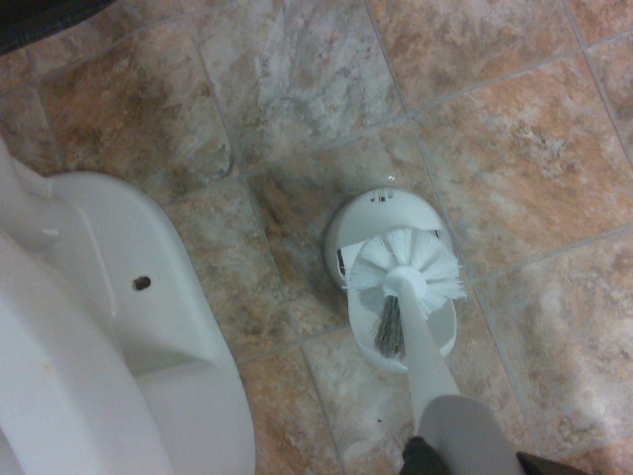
<question>What's the 3D distance the surface at column 346, row 314 to the surface at column 31, row 216?
A) 33.6 cm
B) 70.5 cm
C) 148.1 cm</question>
<answer>A</answer>
<question>Need depth of the surface at column 15, row 227 from the camera.
A) 116.7 cm
B) 56.5 cm
C) 241.3 cm
D) 498.8 cm</question>
<answer>B</answer>
<question>Calculate the distance from the surface at column 15, row 227 to the surface at column 174, row 247.
A) 10.2 cm
B) 16.3 cm</question>
<answer>B</answer>
